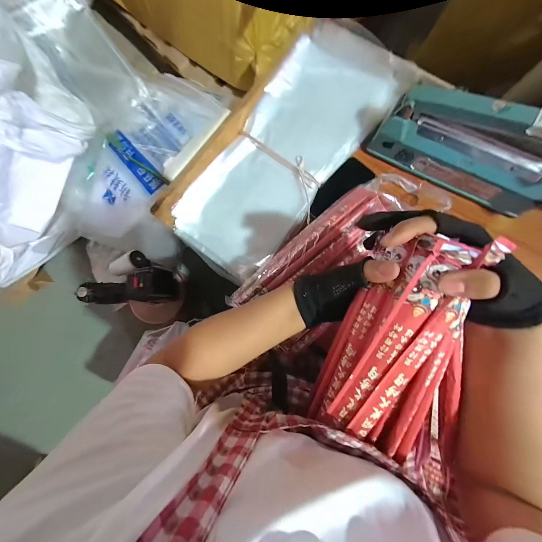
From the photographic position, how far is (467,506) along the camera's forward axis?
0.244 meters

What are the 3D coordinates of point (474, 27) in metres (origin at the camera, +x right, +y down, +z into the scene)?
(0.480, -0.574, 0.538)

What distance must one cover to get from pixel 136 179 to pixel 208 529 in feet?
2.528

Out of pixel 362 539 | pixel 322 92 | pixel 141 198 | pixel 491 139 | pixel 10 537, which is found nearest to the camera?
pixel 10 537

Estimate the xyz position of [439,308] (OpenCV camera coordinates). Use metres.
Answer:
(0.141, 0.031, 0.191)

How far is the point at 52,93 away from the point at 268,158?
73.4cm

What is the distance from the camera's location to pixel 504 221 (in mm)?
435

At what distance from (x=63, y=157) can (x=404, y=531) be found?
3.238 feet

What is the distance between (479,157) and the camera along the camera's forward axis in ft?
1.246

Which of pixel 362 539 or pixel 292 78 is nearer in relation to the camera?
pixel 362 539

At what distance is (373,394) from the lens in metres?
0.228

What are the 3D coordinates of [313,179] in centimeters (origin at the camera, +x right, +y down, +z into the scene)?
(8.3, -17.9, 44.9)

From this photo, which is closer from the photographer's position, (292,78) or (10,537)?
(10,537)

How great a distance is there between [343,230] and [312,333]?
18.5 cm

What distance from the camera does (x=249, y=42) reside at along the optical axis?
713 millimetres

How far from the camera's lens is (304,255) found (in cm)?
39.6

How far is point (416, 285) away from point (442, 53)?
791 millimetres

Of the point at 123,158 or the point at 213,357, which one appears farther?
the point at 123,158

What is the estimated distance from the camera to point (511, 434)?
0.739 ft

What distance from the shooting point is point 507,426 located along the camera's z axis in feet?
0.744

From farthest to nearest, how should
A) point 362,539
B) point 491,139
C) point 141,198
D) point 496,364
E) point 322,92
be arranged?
point 141,198, point 322,92, point 491,139, point 496,364, point 362,539

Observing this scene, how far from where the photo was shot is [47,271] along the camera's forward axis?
942 millimetres

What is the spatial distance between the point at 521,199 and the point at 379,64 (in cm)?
35.4
